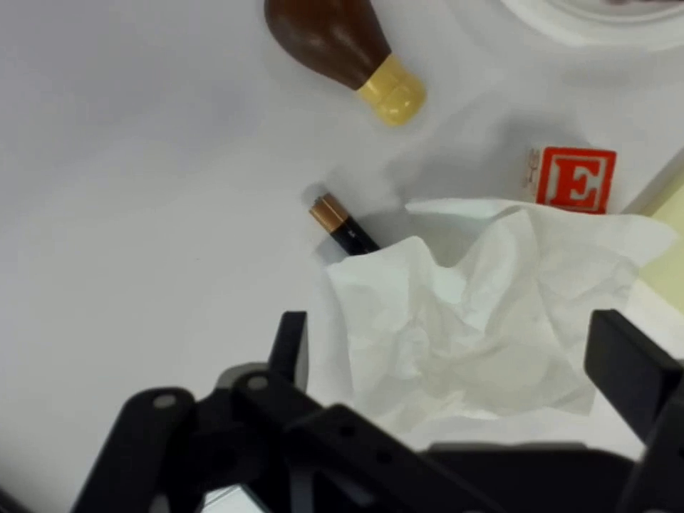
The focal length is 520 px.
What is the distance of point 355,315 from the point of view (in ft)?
0.907

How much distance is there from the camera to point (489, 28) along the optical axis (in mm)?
231

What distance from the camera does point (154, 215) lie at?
27.5cm

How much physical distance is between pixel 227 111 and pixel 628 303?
22.1 centimetres

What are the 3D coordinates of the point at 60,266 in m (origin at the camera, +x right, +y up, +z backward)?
(-0.155, -0.005, -0.290)

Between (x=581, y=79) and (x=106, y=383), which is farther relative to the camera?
(x=106, y=383)

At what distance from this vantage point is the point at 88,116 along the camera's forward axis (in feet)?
0.863

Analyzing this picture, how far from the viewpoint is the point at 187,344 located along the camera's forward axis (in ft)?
0.975

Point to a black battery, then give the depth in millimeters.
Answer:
[352,236], 259 millimeters

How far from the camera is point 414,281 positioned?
259mm

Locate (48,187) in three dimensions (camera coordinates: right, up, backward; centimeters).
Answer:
(-15.4, 3.6, -27.7)

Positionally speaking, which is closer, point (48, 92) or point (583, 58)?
point (583, 58)

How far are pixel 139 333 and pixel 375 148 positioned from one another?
16.9cm

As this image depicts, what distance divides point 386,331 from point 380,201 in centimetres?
6.7

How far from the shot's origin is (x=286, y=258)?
0.274m

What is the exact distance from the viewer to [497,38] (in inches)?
9.12

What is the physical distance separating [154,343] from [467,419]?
7.16 inches
